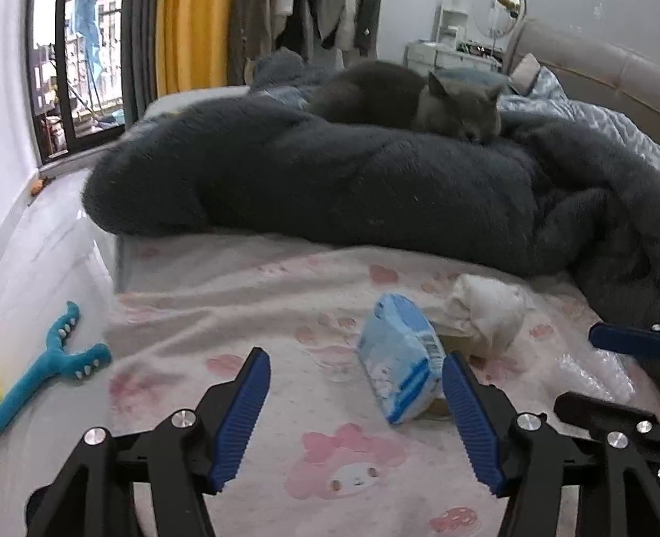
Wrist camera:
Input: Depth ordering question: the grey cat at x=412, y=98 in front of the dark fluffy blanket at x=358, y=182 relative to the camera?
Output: No.
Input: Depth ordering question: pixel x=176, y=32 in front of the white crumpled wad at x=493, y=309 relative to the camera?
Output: No.
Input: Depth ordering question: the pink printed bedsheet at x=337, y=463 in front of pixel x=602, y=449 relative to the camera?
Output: No.
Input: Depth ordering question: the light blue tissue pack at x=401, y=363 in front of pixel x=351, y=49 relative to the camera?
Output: Yes.
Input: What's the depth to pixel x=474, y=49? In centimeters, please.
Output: 175.6 cm.
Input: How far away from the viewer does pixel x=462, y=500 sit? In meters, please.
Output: 0.149 m.
